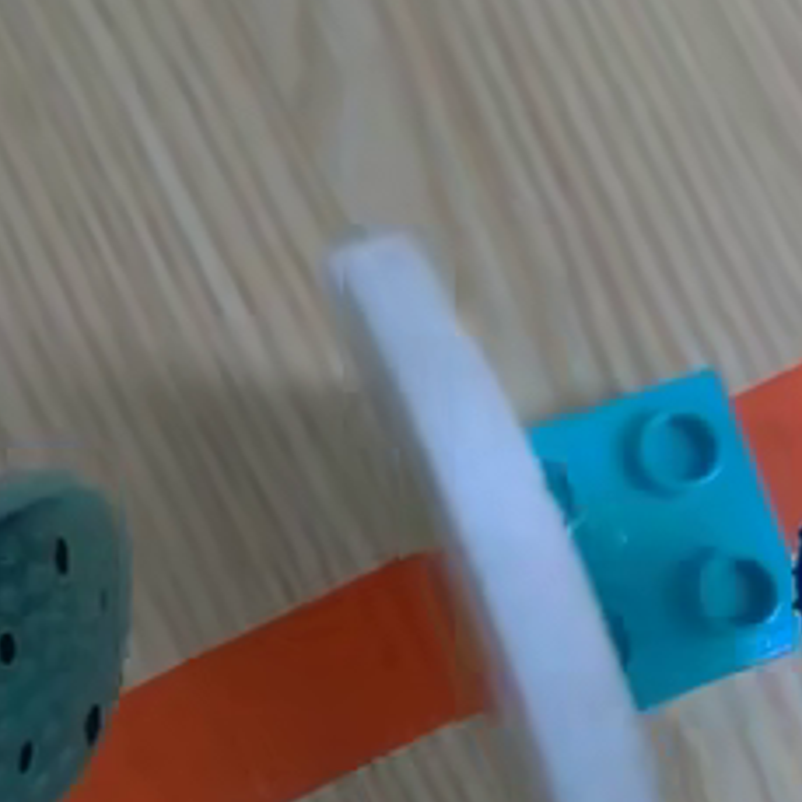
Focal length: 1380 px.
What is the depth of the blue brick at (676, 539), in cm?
16.7
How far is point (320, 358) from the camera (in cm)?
16.6
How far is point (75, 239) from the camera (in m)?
0.166
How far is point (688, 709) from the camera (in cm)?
16.4
